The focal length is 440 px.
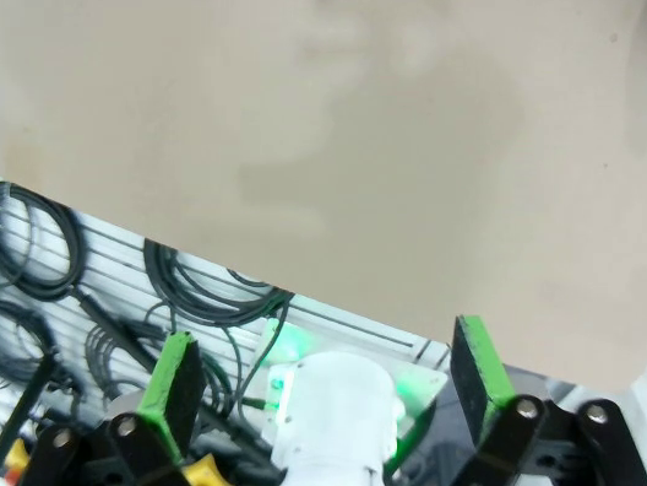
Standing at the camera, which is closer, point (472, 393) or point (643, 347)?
point (472, 393)

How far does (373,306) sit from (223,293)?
0.241 meters

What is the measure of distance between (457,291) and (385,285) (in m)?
0.055

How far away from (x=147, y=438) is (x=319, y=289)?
9.68 inches

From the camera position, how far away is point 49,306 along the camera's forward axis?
55.9 cm

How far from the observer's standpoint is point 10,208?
1.590 ft

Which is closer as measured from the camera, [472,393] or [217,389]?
[472,393]

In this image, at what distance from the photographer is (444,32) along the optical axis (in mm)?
237

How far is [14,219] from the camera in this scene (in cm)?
49.4

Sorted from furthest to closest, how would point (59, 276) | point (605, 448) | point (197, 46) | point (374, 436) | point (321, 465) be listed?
point (59, 276) → point (374, 436) → point (321, 465) → point (197, 46) → point (605, 448)

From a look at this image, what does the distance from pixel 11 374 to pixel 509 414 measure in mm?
820

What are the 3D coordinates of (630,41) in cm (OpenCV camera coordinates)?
(20.3, -13.2, 22.1)

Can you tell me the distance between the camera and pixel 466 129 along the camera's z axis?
0.867 ft

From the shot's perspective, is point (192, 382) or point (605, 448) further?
point (192, 382)

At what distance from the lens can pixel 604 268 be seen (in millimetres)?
299

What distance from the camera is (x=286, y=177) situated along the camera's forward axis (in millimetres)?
290

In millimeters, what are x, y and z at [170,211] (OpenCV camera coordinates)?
(-111, -22, 310)

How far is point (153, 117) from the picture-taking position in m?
0.277

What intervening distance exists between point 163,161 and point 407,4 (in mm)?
191

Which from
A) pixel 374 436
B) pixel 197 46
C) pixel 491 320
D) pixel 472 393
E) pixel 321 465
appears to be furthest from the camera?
pixel 374 436

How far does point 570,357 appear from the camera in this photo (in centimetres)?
34.3

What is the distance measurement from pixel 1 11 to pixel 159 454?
13.57 inches

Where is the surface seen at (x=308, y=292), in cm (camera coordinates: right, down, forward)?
(-1.1, 3.7, 33.2)
